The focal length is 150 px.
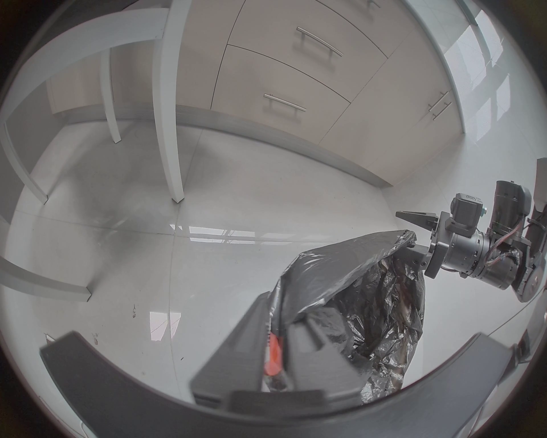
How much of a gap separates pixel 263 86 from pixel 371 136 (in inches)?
20.17

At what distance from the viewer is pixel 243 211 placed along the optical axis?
16.39 inches

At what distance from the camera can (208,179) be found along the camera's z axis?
41.3 cm

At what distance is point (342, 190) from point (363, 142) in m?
0.260

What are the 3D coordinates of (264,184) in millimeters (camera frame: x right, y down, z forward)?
(-32, -121, 498)

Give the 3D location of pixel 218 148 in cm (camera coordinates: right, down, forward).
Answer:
(-20.1, -25.7, 48.6)

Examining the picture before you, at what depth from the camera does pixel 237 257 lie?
1.150 feet

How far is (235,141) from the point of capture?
0.540m

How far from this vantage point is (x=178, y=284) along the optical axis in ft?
0.875

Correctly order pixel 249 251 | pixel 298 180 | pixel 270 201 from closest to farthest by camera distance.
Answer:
pixel 249 251
pixel 270 201
pixel 298 180

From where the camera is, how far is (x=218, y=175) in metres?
0.435

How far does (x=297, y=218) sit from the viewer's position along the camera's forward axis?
492 mm

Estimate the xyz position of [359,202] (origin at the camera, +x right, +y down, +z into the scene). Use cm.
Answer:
(47.4, -9.2, 74.3)

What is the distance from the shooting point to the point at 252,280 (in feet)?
1.119

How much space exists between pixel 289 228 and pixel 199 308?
32.8 centimetres

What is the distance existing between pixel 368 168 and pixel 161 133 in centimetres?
92.4

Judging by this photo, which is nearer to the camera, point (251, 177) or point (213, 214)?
point (213, 214)

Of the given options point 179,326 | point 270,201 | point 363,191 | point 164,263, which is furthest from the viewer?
point 363,191

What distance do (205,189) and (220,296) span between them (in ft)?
0.940

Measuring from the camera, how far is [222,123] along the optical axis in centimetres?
49.9

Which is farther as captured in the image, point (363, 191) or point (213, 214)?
point (363, 191)

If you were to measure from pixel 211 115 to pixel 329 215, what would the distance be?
0.605 meters

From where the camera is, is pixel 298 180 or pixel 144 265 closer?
pixel 144 265
